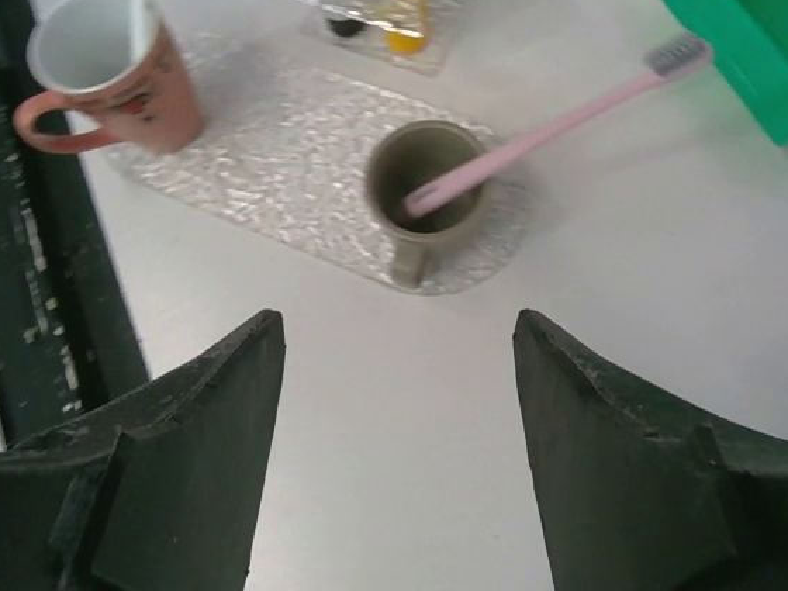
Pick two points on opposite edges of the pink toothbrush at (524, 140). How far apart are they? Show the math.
Physical size ≈ 16.4 cm
Edges: (403, 205), (706, 44)
Size in pixels = √((706 - 403)² + (205 - 44)²) = 343 px
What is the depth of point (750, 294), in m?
0.329
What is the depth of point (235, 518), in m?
0.106
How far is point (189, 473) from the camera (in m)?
0.082
